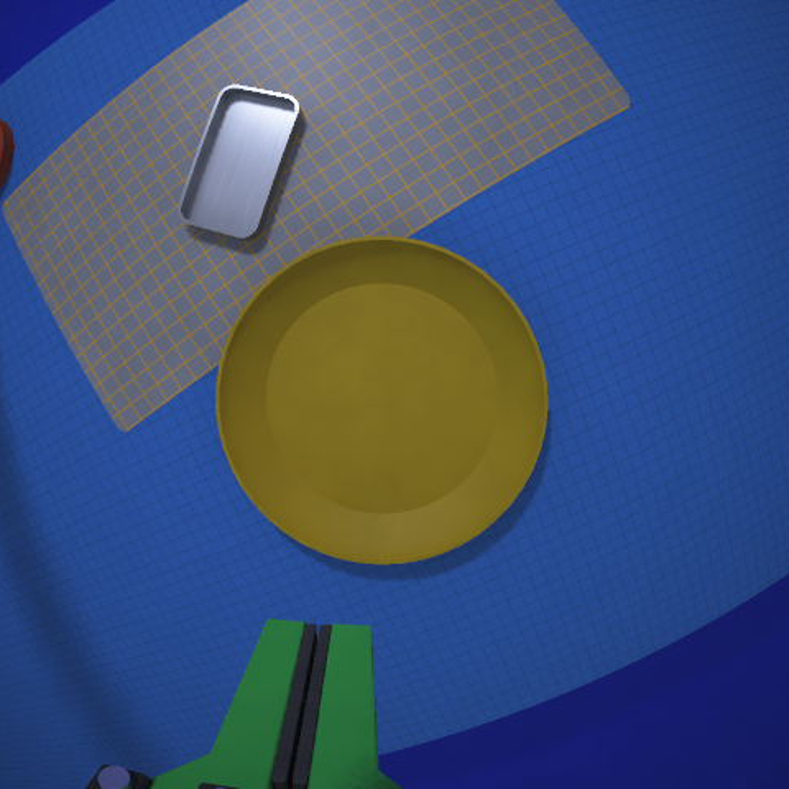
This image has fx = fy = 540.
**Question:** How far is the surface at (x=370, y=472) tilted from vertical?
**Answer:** 90 deg

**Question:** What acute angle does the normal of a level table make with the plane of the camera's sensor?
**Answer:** 82 deg

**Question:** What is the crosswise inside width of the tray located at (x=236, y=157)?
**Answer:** 62mm

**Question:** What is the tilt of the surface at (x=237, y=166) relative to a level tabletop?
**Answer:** 0 deg

